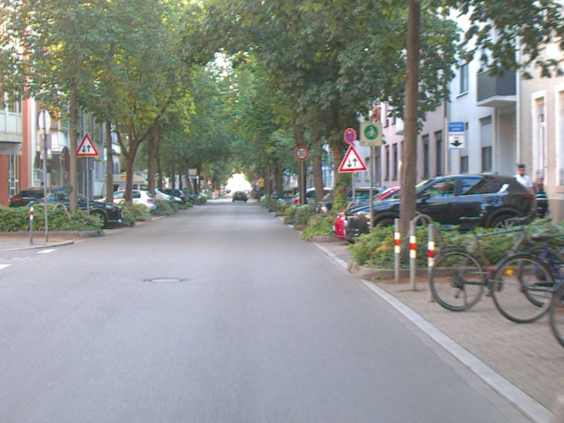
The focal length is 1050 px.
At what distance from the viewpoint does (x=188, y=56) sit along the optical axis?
29976 millimetres

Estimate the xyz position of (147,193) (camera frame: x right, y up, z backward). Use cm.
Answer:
(-801, 102, -6258)

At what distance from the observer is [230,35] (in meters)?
29.9

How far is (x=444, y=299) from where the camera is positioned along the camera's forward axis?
1248 cm

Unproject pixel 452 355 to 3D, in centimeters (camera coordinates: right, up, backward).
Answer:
(155, -125, -950)

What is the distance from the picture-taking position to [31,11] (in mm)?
32062

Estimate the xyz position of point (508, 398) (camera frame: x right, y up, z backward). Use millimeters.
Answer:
(1640, -1288, -7561)

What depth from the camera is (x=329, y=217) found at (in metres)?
29.3

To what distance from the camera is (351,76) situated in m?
28.4

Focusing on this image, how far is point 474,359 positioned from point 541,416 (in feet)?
7.41

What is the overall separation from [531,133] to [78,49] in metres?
13.8

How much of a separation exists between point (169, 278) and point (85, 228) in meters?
17.5

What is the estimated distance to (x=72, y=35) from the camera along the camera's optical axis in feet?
112

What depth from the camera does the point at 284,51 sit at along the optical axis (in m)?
29.9

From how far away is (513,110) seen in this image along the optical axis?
3372 centimetres
